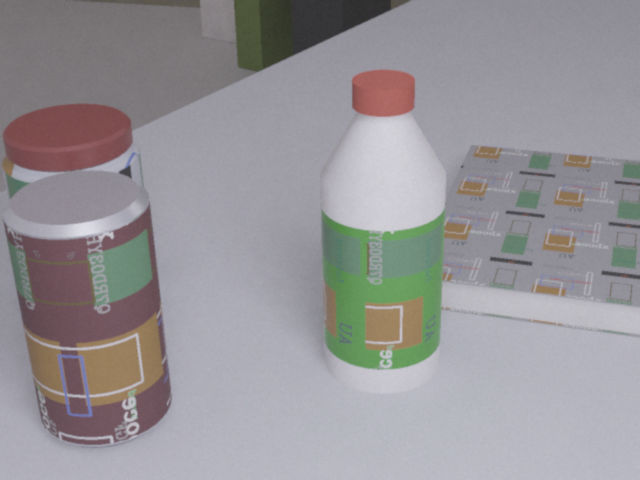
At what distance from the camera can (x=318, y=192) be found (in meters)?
0.750

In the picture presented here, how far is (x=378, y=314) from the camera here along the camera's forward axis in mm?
509

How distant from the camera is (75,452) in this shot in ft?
1.627

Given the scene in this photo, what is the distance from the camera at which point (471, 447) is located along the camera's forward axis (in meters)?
0.492

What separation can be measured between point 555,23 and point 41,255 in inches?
31.79

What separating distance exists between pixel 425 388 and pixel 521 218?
6.78 inches

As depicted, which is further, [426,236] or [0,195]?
[0,195]

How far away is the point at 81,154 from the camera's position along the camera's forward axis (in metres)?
0.570

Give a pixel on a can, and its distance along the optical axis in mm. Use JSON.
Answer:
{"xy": [90, 305], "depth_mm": 457}

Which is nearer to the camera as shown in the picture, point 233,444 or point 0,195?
point 233,444

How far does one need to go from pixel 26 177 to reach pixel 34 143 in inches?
0.79

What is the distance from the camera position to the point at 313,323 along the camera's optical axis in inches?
23.35

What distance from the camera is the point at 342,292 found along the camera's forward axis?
1.682 ft

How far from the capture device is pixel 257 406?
1.722ft

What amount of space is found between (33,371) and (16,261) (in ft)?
0.207

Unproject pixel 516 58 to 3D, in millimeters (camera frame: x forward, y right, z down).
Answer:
(1013, 195, -180)

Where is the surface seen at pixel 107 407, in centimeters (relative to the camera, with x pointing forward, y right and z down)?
(48.4, -10.0, 7.9)

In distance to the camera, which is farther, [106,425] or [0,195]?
[0,195]
